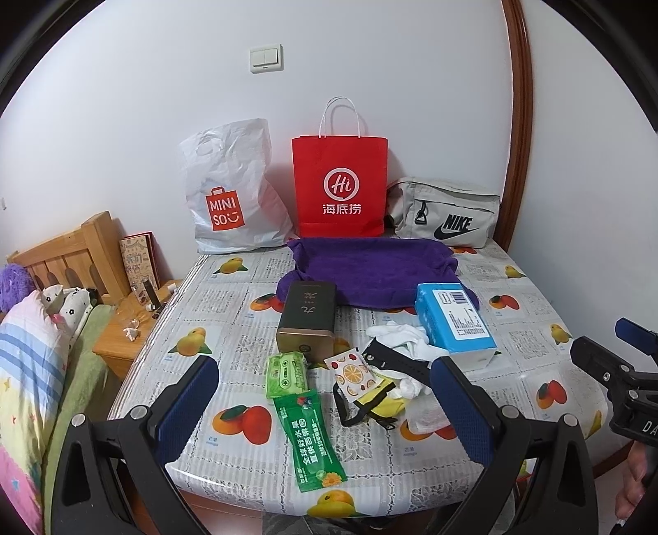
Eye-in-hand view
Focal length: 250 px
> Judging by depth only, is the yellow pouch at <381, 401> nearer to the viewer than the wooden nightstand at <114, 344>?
yes
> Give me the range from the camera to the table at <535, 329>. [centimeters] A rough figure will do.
39 centimeters or so.
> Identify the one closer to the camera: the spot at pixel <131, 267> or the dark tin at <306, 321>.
The dark tin at <306, 321> is nearer the lens.
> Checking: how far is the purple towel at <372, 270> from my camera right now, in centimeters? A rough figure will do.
55 centimeters from the camera.
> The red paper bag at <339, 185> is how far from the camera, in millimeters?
Approximately 581 millimeters.
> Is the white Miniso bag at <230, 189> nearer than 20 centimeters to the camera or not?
no
